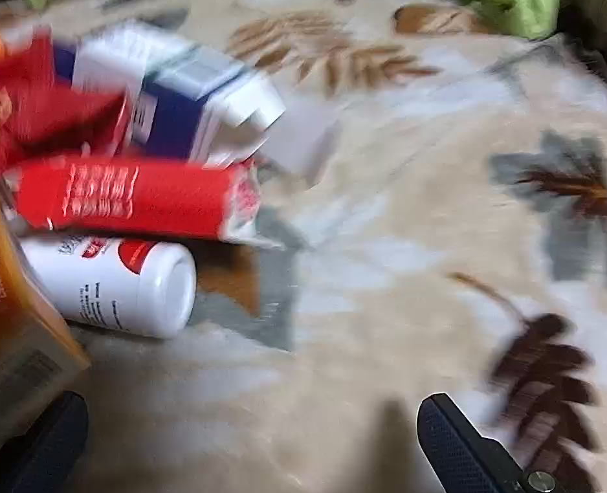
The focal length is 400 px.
Q1. Where in the image do you see the white bottle, and how far from the camera (in centimeters)?
A1. (125, 288), 10.7 cm

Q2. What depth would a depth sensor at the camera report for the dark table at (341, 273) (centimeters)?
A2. not in this picture

Q3. Where in the image can you see a red packet?
A3. (137, 197)

